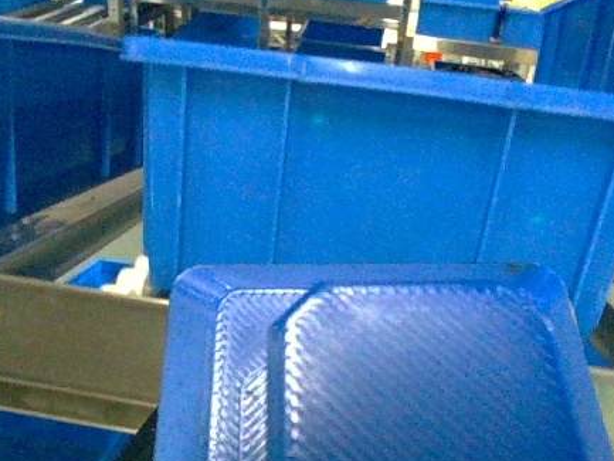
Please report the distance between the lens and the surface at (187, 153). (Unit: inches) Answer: 14.5 inches
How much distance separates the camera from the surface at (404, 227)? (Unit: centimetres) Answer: 37.2 centimetres
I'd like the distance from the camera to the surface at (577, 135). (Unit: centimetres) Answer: 34.8 centimetres
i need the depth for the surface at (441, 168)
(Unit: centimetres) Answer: 35.8 centimetres
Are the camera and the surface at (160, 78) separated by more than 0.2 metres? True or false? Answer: true
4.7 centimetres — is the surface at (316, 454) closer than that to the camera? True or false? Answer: false
